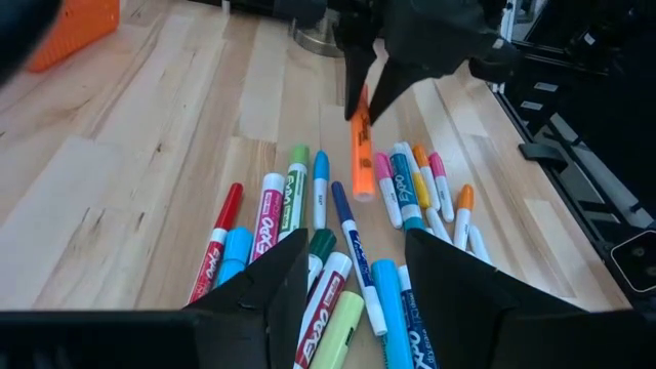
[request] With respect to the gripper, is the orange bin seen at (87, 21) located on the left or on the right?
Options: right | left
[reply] left
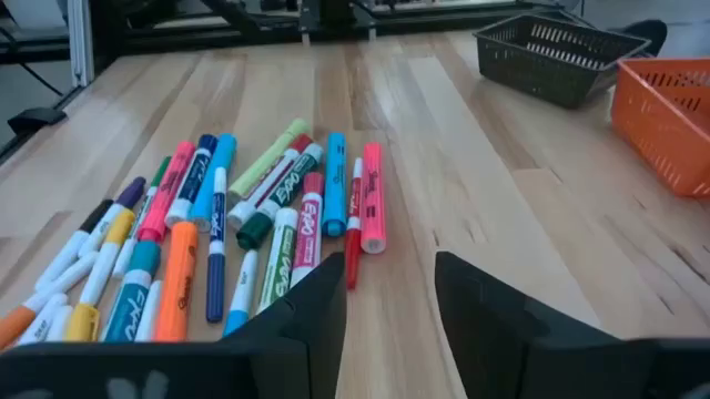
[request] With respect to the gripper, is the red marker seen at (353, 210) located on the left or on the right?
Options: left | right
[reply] left
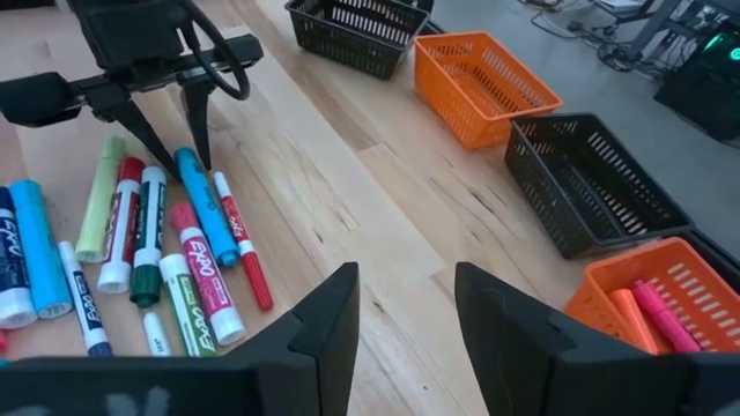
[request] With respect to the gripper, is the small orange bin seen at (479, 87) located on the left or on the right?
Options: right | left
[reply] right
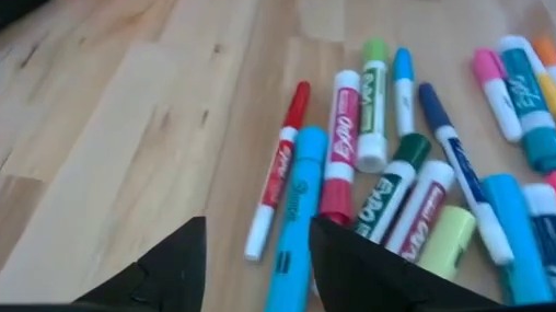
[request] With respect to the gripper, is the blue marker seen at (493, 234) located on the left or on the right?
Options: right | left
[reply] right
